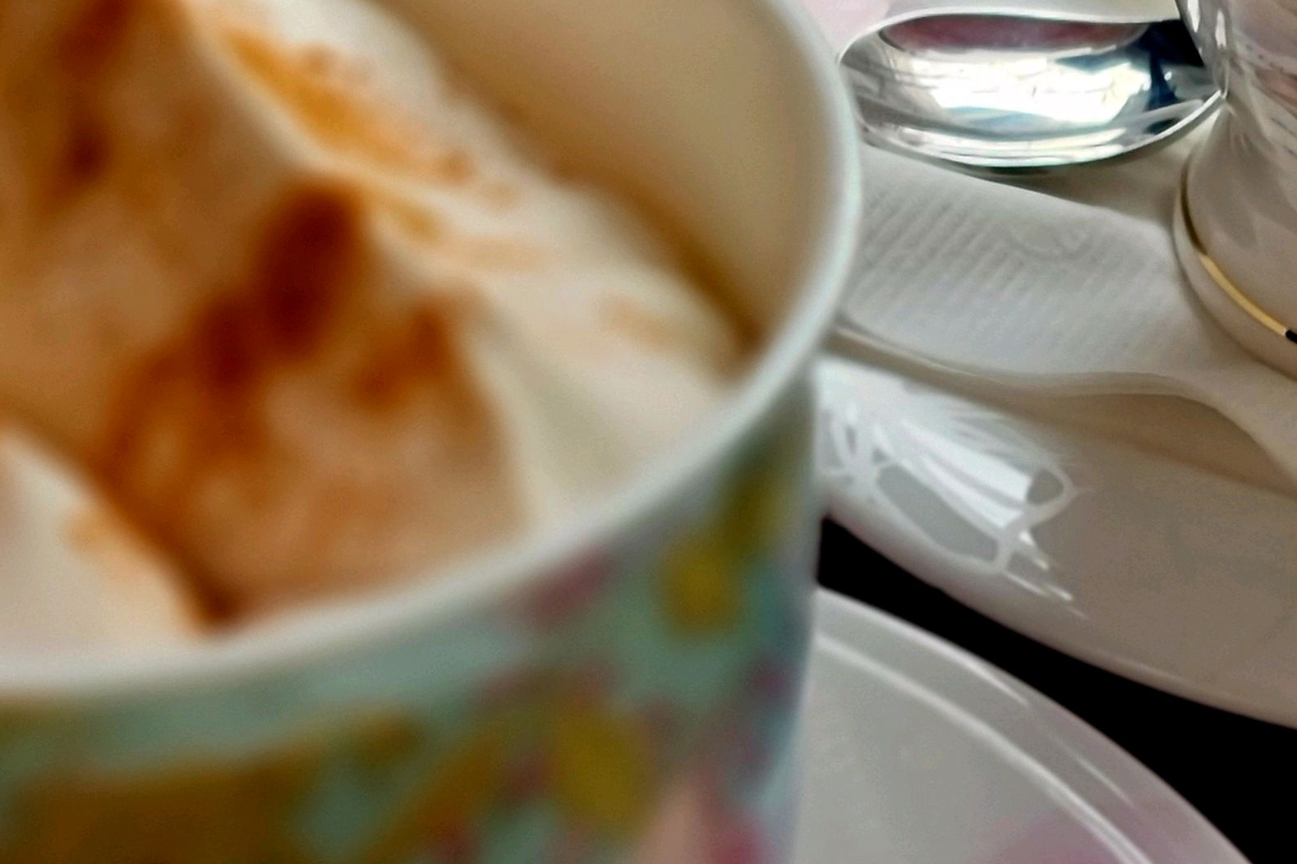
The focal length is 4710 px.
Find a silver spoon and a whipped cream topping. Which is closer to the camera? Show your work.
Silver spoon: pixel (1027, 84), depth: about 48.0 cm
Whipped cream topping: pixel (225, 244), depth: about 29.9 cm
Compare the depths: 29.9 < 48.0
Closer to the camera: whipped cream topping
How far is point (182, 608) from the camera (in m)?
0.293
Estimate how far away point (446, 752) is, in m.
0.291
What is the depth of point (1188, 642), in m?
0.404
